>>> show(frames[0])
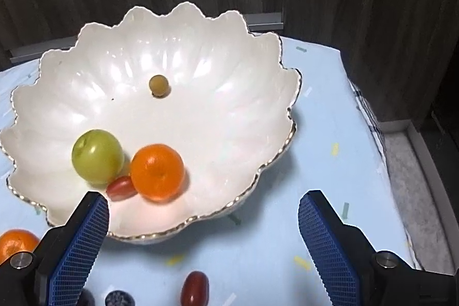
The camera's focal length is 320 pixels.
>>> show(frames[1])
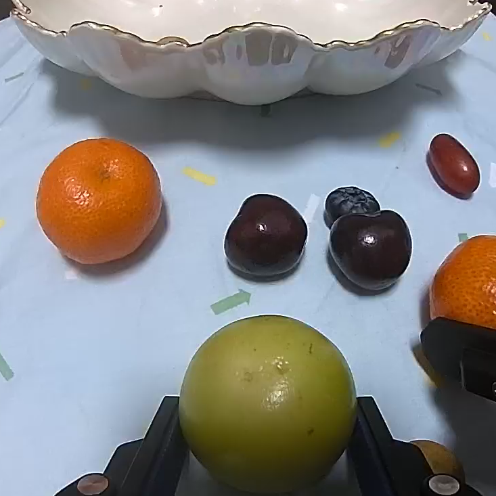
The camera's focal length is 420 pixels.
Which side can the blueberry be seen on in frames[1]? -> Right
